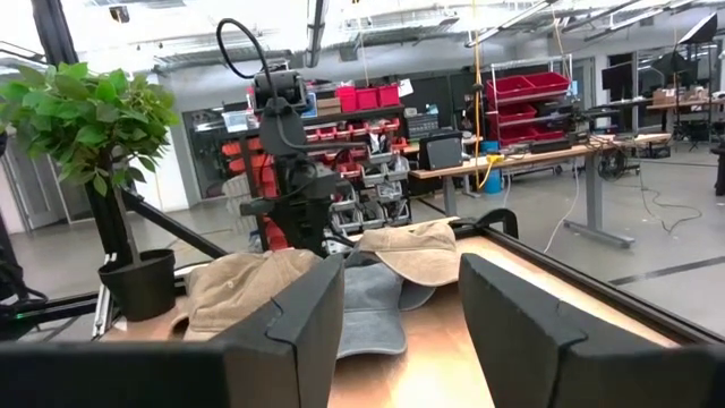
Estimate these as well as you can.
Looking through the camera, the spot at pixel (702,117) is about 4.45 meters away.
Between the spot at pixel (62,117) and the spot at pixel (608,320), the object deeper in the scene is the spot at pixel (62,117).
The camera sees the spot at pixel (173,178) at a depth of 4.71 meters.
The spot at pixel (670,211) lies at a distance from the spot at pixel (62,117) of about 3.92 meters.
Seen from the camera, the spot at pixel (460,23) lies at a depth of 4.92 meters.
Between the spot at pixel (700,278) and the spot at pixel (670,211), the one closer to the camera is the spot at pixel (700,278).
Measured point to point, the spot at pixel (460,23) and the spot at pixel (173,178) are 4.34 meters apart.
